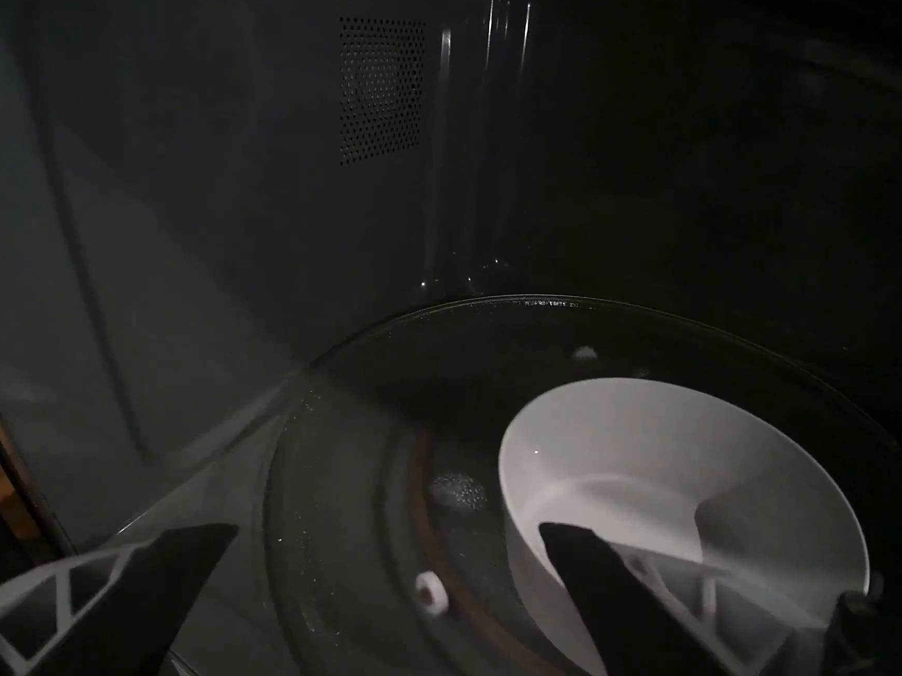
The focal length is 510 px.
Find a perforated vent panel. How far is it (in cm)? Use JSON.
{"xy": [382, 89], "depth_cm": 24.1}
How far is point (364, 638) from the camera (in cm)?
16.2
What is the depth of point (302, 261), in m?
0.24
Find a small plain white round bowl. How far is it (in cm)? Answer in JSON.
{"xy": [683, 470], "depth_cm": 19.6}
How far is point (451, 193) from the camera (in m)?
0.33
